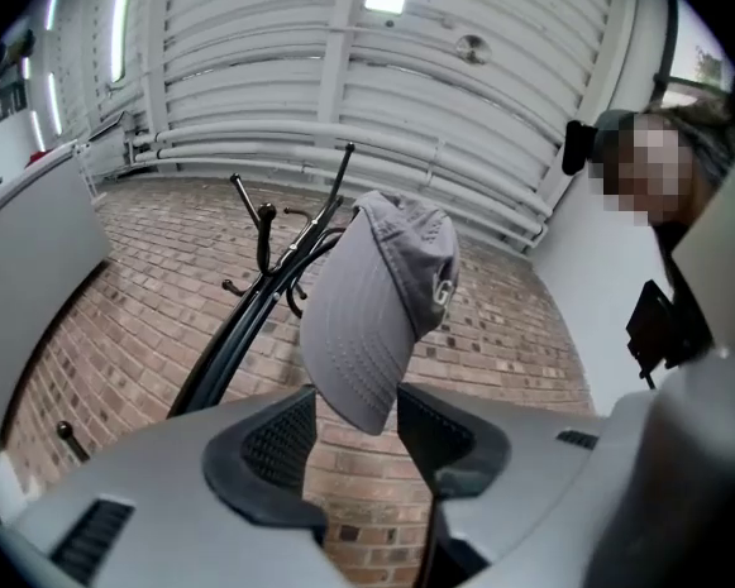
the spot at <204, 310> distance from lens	0.52 metres
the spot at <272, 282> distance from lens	0.27 metres
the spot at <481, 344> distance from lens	0.71 metres
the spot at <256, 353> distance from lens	0.49 metres
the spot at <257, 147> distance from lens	1.06 metres
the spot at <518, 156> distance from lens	1.17 metres
